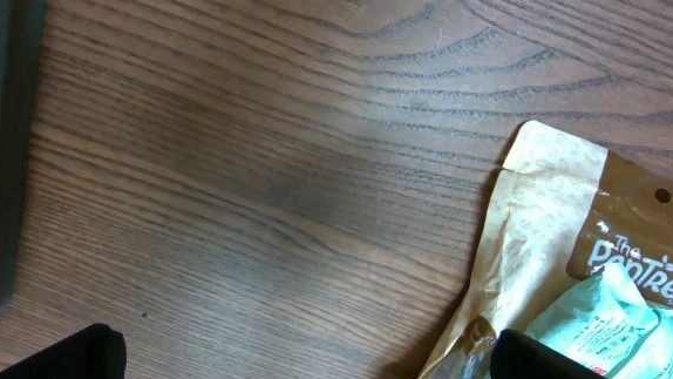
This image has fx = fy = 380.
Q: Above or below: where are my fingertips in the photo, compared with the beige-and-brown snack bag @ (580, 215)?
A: In the photo, the fingertips are below the beige-and-brown snack bag @ (580, 215).
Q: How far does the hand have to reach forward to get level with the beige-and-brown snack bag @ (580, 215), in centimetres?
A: Roughly 9.7 cm.
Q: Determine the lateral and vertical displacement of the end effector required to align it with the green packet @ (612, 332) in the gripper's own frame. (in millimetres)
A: Shift 131 mm right and 43 mm down.
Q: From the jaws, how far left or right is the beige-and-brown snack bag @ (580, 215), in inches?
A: 5.5 in right, more or less.
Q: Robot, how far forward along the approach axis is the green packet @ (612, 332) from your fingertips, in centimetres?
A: 5.0 cm more.
